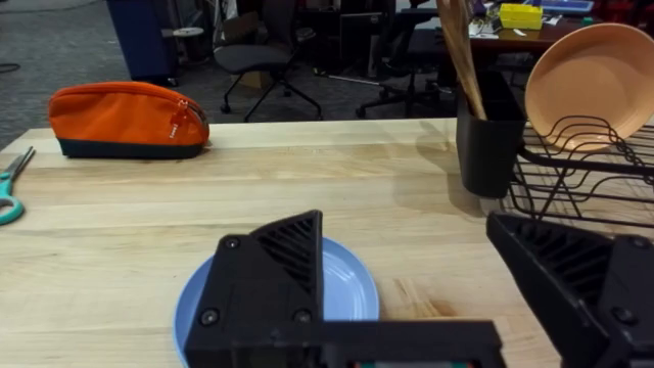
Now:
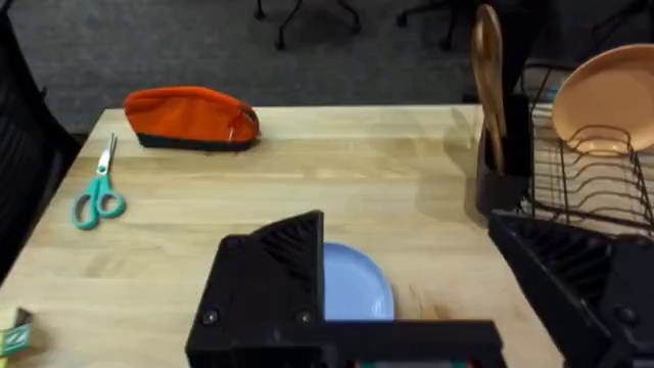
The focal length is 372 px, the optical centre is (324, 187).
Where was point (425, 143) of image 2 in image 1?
[397, 147]
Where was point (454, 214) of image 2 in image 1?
[439, 206]
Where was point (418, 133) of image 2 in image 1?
[388, 140]
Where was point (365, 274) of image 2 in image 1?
[337, 269]
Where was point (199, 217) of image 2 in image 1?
[122, 220]
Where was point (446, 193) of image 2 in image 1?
[427, 188]
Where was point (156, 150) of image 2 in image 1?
[82, 160]
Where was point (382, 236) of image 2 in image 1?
[357, 230]
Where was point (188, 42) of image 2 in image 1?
hidden
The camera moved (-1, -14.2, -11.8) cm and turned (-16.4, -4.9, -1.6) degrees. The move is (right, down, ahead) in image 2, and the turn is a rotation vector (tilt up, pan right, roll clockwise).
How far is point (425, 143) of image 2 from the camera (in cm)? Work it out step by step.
Match in image 1: (397, 147)
Lens distortion: small
Corrected for the turn = (397, 147) rotated by (16.4, 4.9, 1.6) degrees = (441, 33)
Parallax in y = 33 - 143 = -110 px
Pixels from centre = 33 - 187 = -154 px
Depth = (focal length · move down - pixels from centre · move ahead) / parallax = (372 · (-14.2) - (-154) · (-11.8)) / (-110) = (-5282.4 - 1817.2) / (-110) = -7099.6 / (-110) = 64.5 cm
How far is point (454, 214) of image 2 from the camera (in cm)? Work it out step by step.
Match in image 1: (439, 206)
Lens distortion: small
Corrected for the turn = (439, 206) rotated by (16.4, 4.9, 1.6) degrees = (480, 101)
Parallax in y = 101 - 214 = -113 px
Pixels from centre = 101 - 187 = -86 px
Depth = (focal length · move down - pixels from centre · move ahead) / parallax = (372 · (-14.2) - (-86) · (-11.8)) / (-113) = (-5282.4 - 1014.8) / (-113) = -6297.2 / (-113) = 55.7 cm
